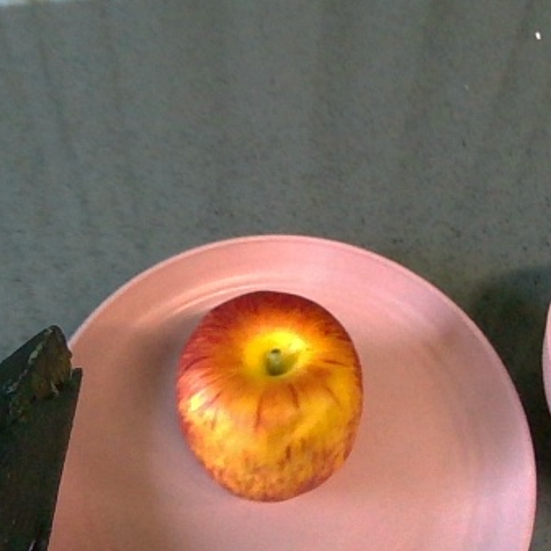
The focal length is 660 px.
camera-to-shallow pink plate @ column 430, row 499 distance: 25 centimeters.
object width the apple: 6 centimeters.
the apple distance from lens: 22 centimeters.
